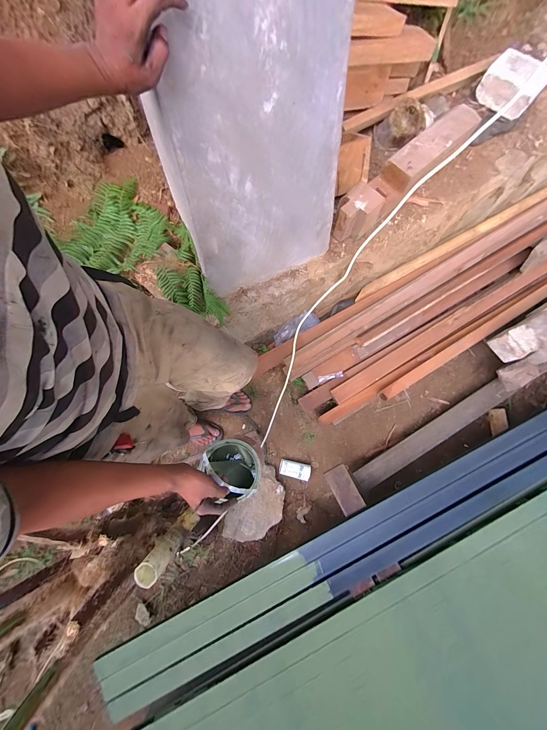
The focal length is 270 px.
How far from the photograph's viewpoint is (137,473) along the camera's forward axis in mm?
463

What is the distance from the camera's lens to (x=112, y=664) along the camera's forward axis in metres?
0.91

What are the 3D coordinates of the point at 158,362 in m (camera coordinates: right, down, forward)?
(-0.242, -0.005, 0.558)

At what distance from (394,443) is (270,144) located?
4.000 feet

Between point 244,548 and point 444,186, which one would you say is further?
point 244,548

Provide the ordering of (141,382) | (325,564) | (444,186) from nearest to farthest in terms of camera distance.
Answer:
(141,382)
(325,564)
(444,186)

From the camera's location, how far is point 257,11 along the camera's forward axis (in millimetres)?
398

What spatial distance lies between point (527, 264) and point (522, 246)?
0.10 meters

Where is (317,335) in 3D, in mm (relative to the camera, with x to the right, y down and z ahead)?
(189, -125, 1143)

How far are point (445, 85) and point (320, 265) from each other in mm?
932

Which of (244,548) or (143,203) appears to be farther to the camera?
(244,548)

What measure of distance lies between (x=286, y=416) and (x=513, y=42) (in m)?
1.93

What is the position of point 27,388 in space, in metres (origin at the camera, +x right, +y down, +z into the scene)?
(-0.220, 0.021, 0.238)

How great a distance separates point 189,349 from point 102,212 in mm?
827

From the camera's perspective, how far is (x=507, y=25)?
44.18 inches

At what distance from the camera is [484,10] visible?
3.407 feet

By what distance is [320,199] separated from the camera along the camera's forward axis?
0.75 meters

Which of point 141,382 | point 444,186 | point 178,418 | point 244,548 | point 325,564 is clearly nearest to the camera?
point 141,382

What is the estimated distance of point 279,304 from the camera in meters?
1.02

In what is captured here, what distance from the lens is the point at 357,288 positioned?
130.1cm

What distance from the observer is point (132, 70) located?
38.1 centimetres

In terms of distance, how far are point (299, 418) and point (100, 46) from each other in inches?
47.37

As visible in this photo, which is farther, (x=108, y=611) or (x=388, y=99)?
(x=388, y=99)
